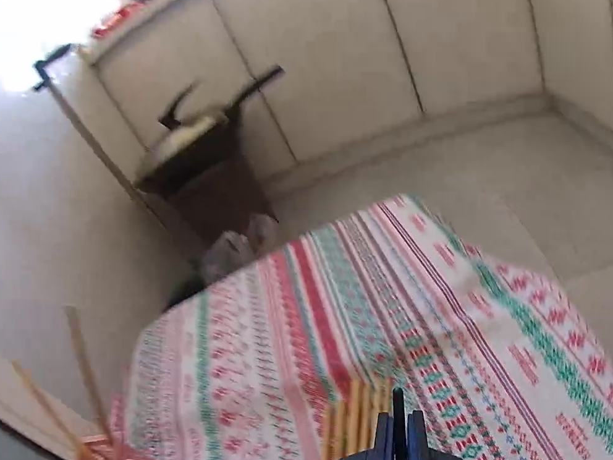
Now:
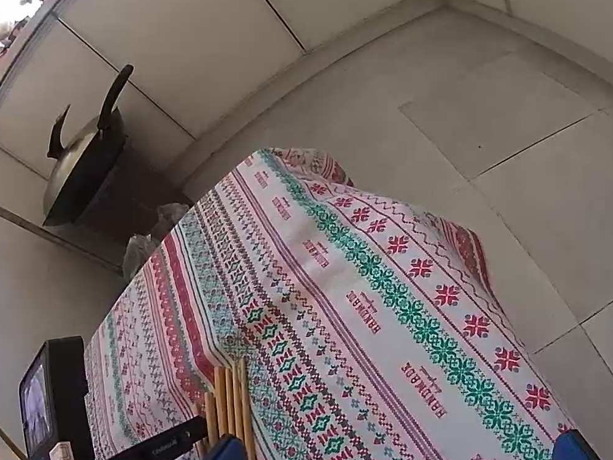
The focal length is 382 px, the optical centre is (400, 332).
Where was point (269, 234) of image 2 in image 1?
[430, 275]
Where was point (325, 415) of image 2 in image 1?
[477, 445]
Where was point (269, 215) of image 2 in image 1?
[430, 258]
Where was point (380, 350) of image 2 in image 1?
[537, 398]
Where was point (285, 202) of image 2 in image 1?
[449, 251]
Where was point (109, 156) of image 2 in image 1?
[222, 147]
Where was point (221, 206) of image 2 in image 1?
[369, 234]
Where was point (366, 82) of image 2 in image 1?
[474, 163]
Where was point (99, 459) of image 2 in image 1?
[150, 433]
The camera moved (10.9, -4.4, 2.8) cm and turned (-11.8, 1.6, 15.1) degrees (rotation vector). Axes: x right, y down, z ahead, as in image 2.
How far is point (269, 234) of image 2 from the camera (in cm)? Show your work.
In image 1: (430, 275)
Lens distortion: too large to triangulate
Depth by eye: about 31.5 cm
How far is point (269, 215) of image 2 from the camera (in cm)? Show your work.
In image 1: (430, 258)
Lens distortion: too large to triangulate
Depth by eye: about 32.3 cm
